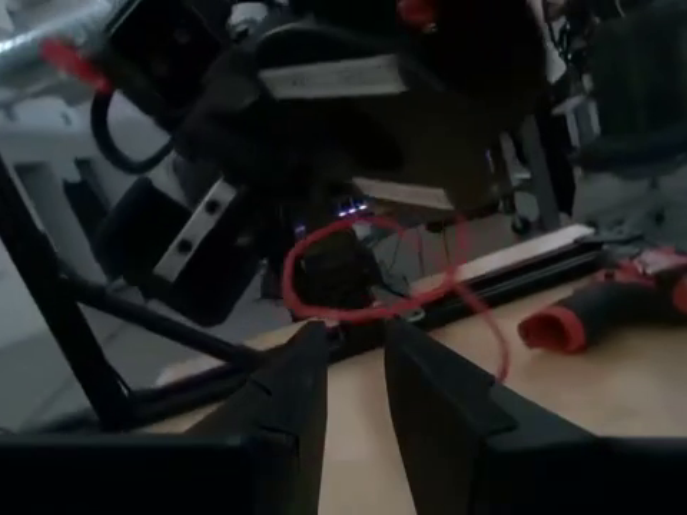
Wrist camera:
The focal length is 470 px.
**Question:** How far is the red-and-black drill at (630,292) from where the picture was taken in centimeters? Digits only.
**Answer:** 46.5

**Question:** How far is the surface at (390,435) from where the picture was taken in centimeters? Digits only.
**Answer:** 44.1

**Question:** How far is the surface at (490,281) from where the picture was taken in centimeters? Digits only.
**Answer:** 65.5

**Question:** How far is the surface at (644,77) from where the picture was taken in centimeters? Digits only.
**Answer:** 244.3

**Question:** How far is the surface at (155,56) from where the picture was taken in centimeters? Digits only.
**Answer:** 19.5

